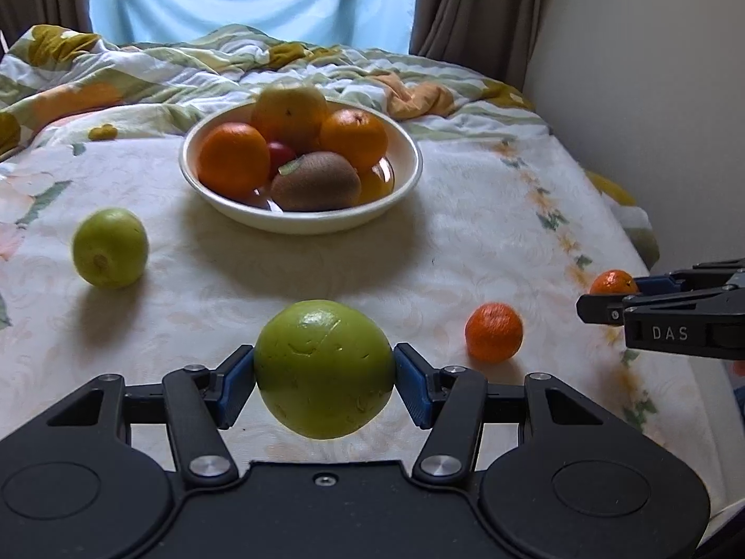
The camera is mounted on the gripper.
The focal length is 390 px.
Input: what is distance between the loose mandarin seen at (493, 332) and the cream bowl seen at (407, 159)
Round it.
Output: 7 inches.
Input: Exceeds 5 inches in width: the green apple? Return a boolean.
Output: False
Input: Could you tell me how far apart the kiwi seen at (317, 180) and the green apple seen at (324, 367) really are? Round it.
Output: 6 inches.
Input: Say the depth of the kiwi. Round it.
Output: 10 inches.
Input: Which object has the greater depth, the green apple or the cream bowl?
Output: The cream bowl.
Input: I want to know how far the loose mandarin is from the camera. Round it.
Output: 8 inches.
